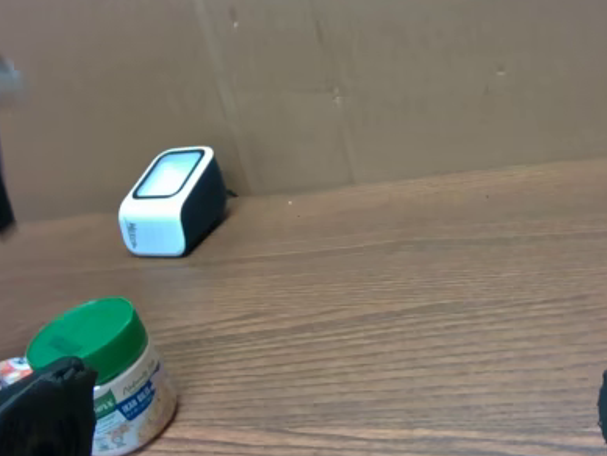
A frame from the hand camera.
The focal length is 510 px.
Query: Is the measured width of the white barcode scanner below 62 millimetres?
Result: no
Query: For reaching the white barcode scanner, does the label go up or down in the picture?
Result: up
Query: Would getting the label to the white barcode scanner involve moving it closer to the camera or farther from the camera?
Result: farther
Query: The white barcode scanner remains still. In the picture, must the jar travel down or up to get to it?
Result: up
